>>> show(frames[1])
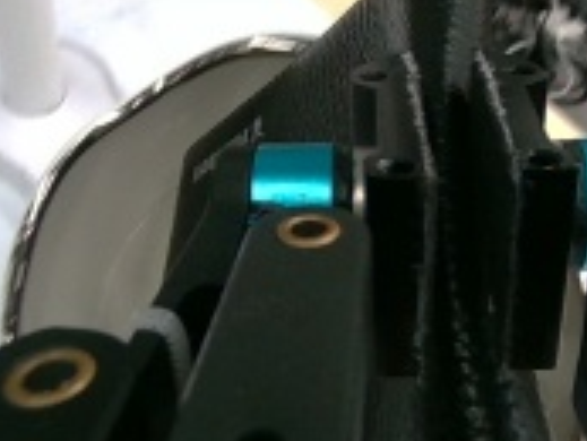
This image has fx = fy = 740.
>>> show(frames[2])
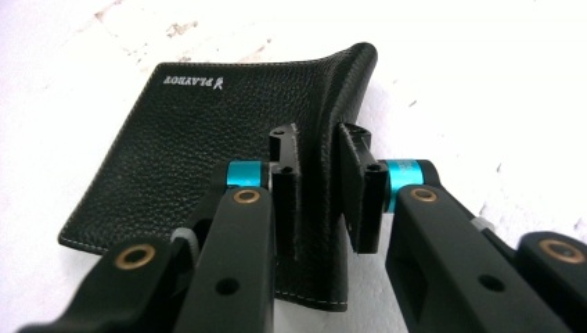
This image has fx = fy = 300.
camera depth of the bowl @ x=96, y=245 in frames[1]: 18.3 cm
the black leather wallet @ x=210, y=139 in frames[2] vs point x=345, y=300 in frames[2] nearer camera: point x=345, y=300 in frames[2]
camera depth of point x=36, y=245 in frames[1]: 16.8 cm
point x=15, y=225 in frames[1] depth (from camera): 25.9 cm
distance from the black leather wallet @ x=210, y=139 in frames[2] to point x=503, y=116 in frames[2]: 11.9 cm
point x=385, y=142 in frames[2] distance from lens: 12.4 cm
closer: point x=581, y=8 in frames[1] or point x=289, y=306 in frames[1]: point x=289, y=306 in frames[1]
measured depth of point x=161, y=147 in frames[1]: 18.8 cm
